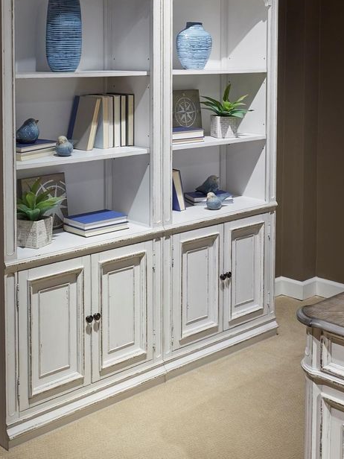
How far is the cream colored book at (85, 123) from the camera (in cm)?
318.8
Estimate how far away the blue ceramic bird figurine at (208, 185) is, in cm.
382.0
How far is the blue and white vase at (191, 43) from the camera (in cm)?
352.7
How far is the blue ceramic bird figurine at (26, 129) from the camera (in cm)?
296.9
